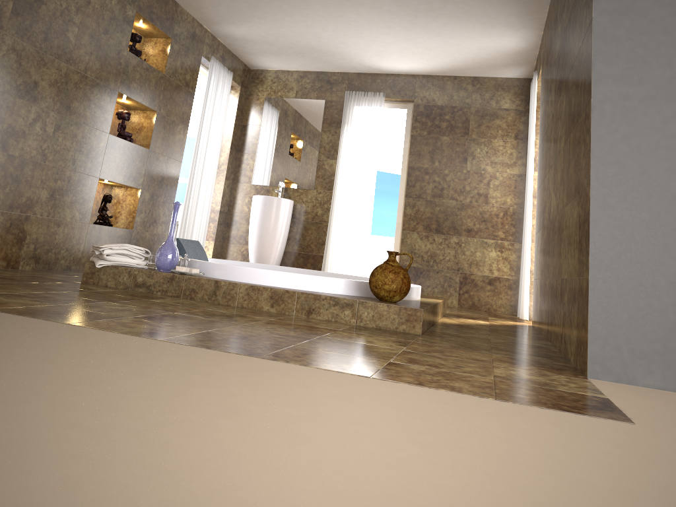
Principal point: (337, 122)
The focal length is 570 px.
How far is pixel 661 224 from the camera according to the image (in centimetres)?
215

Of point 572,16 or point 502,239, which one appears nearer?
point 572,16

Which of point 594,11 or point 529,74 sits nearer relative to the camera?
point 594,11

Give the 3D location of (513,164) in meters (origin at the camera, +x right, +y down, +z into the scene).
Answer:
(1.86, 0.45, 6.06)

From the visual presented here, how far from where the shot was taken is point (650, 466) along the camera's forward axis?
1064 millimetres

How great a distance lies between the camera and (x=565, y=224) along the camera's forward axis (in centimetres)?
290

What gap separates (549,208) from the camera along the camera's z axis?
3.71 meters

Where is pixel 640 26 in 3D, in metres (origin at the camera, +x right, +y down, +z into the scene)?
(1.25, -0.40, 2.36)

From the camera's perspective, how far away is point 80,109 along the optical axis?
4.23 m

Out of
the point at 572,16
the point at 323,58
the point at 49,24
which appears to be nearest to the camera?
the point at 572,16

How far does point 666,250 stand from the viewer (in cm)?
212

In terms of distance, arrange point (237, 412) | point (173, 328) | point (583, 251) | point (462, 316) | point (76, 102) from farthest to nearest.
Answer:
point (462, 316) → point (76, 102) → point (583, 251) → point (173, 328) → point (237, 412)

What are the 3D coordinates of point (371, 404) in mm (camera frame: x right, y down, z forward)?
(76, 631, 1276)

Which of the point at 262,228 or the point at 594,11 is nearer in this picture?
the point at 594,11

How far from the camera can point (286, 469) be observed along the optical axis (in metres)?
0.82

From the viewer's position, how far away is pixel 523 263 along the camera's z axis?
4.96m

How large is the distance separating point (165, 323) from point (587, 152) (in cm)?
180

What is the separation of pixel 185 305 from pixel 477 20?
3.45m

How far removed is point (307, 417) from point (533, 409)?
2.16 feet

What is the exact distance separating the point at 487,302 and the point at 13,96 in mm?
4614

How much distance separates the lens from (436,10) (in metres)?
4.94

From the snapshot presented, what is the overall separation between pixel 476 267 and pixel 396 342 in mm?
3698

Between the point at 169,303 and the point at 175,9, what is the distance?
3306 mm
